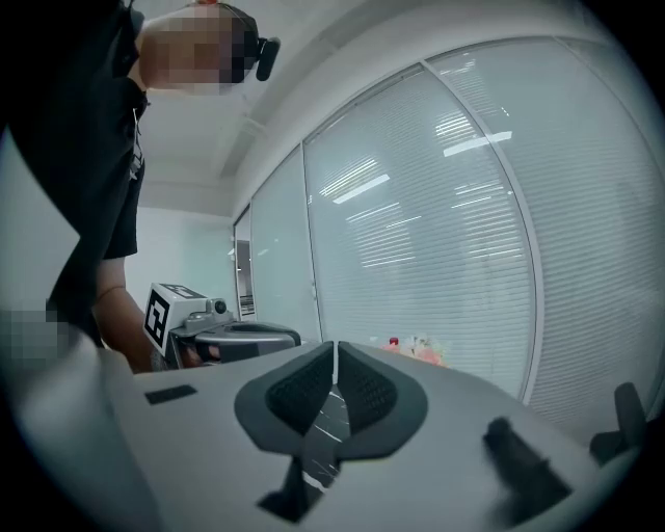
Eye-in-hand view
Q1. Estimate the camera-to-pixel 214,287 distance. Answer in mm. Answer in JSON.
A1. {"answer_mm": 2130}

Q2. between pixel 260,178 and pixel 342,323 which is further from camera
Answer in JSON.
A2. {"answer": "pixel 260,178"}

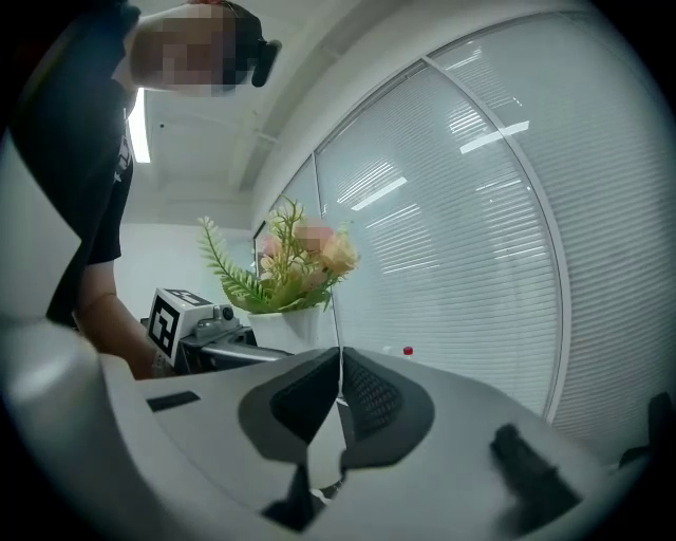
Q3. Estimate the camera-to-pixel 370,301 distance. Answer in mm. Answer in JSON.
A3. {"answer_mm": 839}

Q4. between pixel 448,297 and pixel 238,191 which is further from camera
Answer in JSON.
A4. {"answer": "pixel 238,191"}

